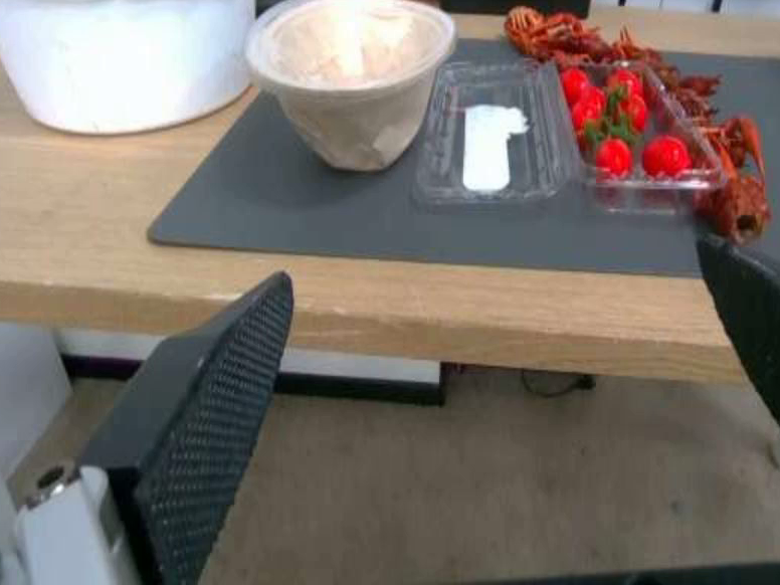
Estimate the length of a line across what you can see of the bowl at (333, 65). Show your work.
Physical size ≈ 12.9 cm
Opposite edges: (250, 31), (426, 104)
Size in pixels = √((426 − 250)² + (104 − 31)²) = 191 px
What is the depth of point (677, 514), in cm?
103.8
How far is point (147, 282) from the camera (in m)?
0.265
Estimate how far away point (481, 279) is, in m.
0.279
